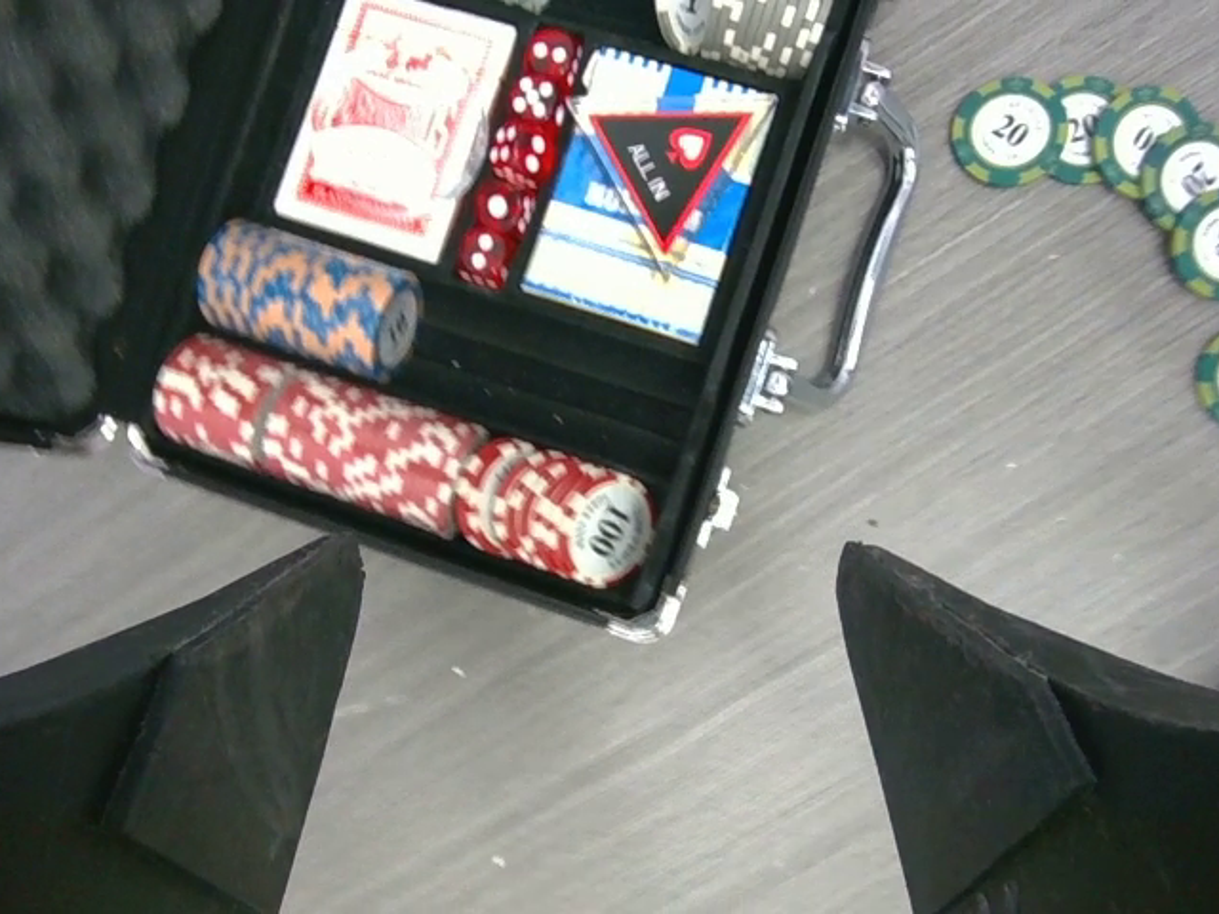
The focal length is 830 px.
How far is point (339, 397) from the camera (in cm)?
28.0
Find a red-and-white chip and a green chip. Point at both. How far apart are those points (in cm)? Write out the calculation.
Red-and-white chip: at (216, 385), depth: about 27.8 cm
Green chip: at (1006, 134), depth: about 29.8 cm
Difference across the image: about 29.4 cm
Depth difference = 29.8 - 27.8 = 2.0 cm
Total distance = sqrt(difference across the image^2 + depth difference^2) = sqrt(29.4^2 + 2.0^2) = 29.5 cm
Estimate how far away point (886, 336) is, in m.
0.304
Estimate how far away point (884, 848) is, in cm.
29.7
